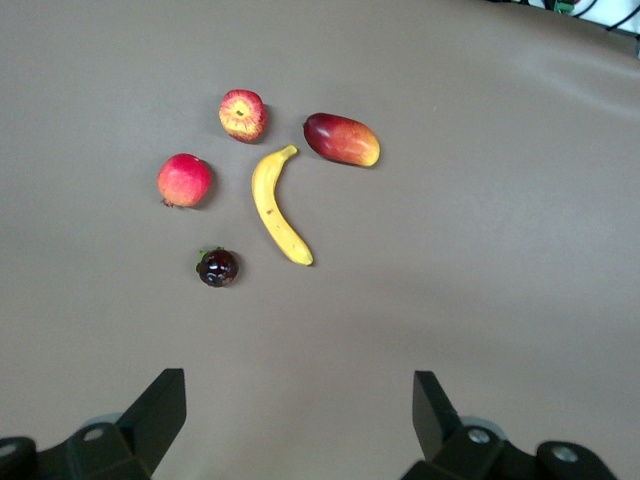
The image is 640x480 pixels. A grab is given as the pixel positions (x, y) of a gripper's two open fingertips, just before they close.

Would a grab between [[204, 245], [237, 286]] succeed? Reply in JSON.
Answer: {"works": true}

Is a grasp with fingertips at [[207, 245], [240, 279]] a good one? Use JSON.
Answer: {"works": true}

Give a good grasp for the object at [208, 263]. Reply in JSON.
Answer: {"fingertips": [[207, 246], [233, 287]]}

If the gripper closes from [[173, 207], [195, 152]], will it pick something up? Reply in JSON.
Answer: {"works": true}

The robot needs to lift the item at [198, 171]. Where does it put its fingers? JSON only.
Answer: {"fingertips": [[181, 209], [190, 150]]}

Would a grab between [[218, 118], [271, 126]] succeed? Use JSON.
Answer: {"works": true}

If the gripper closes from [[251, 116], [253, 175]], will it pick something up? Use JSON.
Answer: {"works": false, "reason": "finger_hits_object"}

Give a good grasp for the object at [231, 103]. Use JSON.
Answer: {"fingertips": [[223, 137], [267, 97]]}

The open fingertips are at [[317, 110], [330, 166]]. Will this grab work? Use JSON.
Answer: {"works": true}

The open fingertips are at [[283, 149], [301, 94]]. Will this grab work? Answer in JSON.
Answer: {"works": false, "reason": "misses"}

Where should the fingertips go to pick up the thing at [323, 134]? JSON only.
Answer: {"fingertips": [[334, 167], [347, 113]]}

